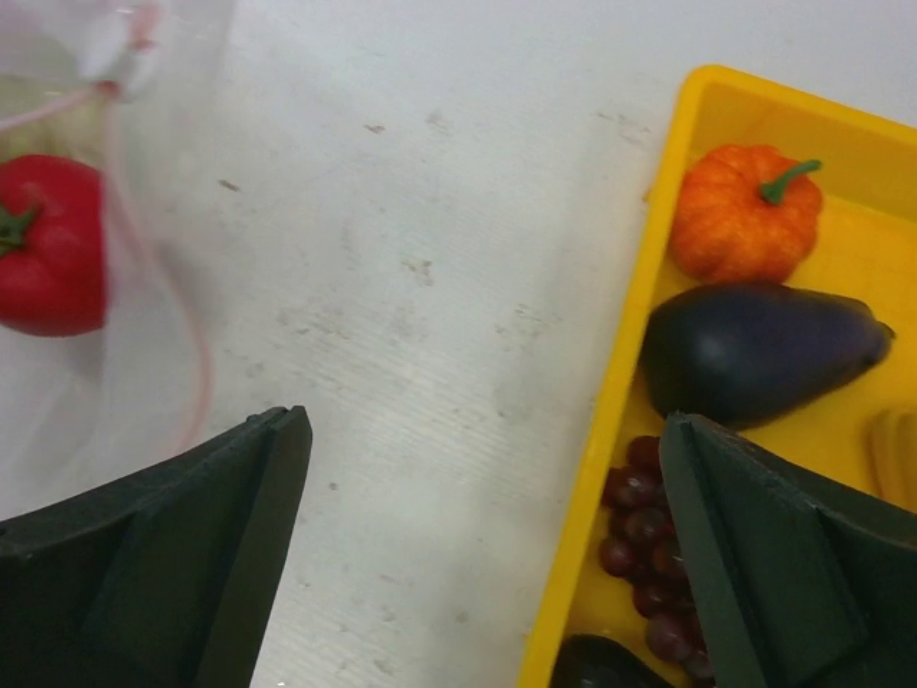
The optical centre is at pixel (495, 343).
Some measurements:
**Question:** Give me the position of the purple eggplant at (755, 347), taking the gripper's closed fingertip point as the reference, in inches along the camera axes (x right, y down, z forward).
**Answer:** (4.8, -0.6, 5.2)

